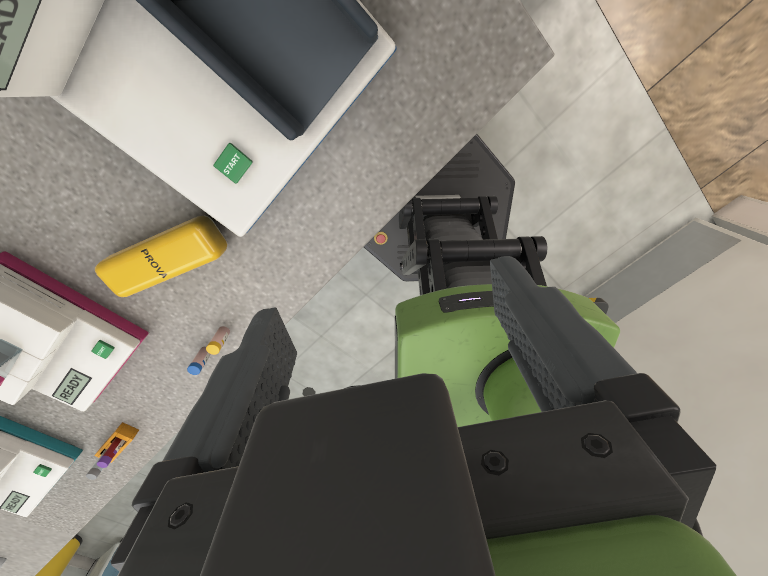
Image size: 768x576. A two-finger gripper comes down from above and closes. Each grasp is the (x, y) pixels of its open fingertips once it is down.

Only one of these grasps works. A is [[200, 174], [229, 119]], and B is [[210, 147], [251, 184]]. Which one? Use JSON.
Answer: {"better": "B", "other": "misses"}

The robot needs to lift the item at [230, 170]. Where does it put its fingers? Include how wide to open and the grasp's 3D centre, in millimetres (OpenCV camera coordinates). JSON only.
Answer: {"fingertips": [[212, 146], [253, 179]], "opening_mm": 56, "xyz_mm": [-179, -149, 414]}

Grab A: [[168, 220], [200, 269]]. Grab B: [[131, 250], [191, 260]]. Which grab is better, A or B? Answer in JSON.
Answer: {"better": "A", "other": "too_narrow"}

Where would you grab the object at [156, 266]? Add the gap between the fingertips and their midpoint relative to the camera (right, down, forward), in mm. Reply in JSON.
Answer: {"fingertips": [[147, 229], [184, 276]], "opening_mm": 80, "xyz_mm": [-315, -50, 503]}

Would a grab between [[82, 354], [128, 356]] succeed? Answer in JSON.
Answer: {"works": false, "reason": "slips"}

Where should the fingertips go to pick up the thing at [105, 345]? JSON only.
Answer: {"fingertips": [[79, 346], [127, 351]]}

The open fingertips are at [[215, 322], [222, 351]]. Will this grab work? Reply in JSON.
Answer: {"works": true}

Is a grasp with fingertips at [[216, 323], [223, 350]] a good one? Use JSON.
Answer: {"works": true}

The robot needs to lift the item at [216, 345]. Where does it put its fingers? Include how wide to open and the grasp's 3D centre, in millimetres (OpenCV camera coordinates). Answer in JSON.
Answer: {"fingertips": [[208, 331], [231, 342]], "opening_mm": 41, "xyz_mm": [-273, 82, 579]}

